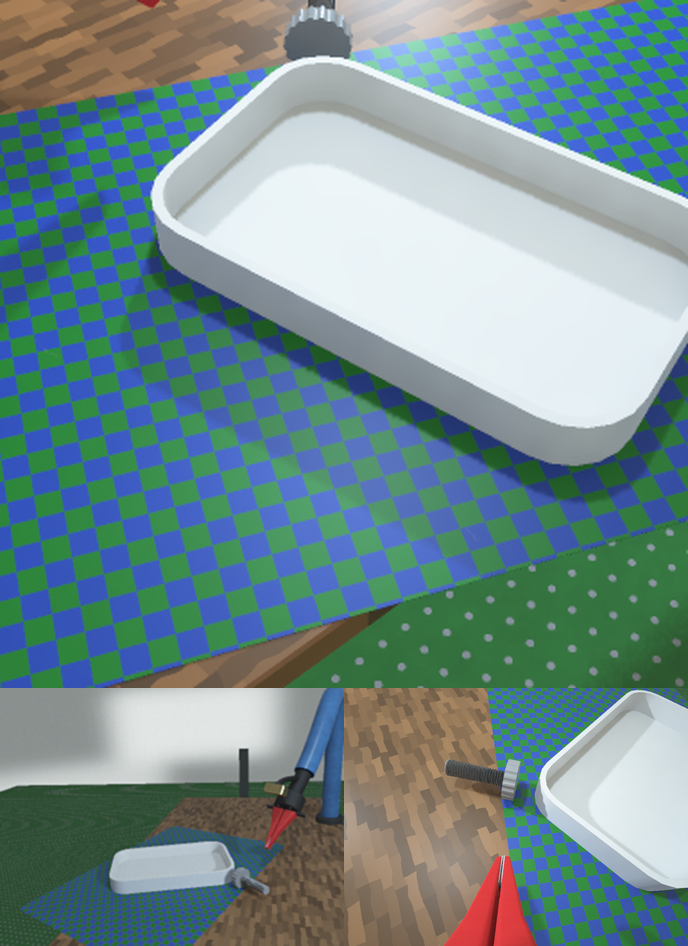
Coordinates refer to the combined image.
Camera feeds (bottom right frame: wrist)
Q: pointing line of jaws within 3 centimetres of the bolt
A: no
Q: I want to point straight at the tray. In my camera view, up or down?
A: up
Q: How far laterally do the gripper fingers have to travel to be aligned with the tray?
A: 16.5 centimetres right
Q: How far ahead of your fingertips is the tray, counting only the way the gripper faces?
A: around 13.4 centimetres
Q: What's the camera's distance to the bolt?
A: around 20.9 centimetres
